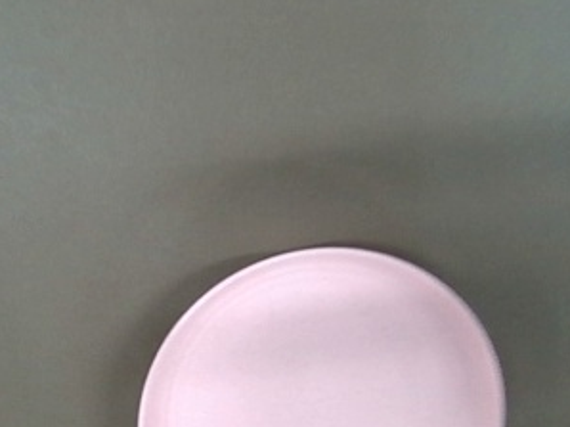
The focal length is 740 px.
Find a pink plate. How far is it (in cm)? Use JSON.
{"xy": [326, 406], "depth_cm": 42.1}
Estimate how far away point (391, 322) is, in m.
0.410
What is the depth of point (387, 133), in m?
0.394
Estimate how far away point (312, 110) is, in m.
0.389
